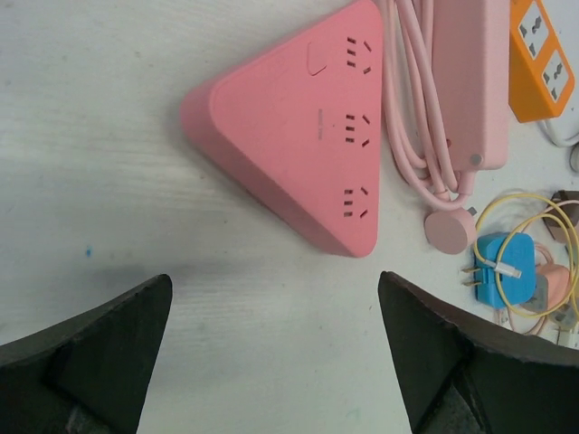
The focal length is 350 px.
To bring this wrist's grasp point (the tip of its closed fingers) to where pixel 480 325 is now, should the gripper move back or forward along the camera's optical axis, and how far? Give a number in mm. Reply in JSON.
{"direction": "back", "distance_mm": 58}

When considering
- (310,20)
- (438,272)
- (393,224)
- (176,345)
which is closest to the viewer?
(176,345)

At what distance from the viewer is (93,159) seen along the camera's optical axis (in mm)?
166

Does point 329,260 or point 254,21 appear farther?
point 329,260

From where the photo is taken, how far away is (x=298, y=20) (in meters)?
0.212

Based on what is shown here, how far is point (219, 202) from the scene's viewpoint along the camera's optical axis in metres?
0.198

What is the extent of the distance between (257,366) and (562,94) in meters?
0.344

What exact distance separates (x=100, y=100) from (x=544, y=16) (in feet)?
1.113

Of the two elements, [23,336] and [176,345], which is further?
[176,345]

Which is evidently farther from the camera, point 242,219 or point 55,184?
point 242,219

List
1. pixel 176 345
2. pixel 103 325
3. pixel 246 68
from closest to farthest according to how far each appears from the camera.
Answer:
pixel 103 325 < pixel 246 68 < pixel 176 345

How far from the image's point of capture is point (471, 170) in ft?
0.774

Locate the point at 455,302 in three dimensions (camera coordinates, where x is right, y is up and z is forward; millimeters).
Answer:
(142, -73, 311)

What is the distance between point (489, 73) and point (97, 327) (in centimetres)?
25.3

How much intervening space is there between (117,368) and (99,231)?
0.299 ft

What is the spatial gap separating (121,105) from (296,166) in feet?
0.295

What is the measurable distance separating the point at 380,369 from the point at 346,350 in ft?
0.133

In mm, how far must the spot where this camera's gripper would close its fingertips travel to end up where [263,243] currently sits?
67

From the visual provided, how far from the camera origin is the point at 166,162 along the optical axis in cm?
18.2

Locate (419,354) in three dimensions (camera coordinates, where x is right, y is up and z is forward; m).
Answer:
(0.037, -0.041, 0.106)

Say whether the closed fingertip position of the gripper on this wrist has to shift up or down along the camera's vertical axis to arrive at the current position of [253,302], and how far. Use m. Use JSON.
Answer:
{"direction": "down", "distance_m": 0.026}

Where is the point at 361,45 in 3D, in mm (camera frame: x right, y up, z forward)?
(37, 98, 196)

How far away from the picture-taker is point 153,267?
184mm

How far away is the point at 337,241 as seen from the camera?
0.660ft

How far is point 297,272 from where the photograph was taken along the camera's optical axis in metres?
0.227

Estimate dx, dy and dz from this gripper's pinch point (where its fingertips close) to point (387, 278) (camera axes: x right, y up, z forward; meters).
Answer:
(0.044, 0.001, -0.011)

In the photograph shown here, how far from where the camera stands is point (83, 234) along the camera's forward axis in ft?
0.547
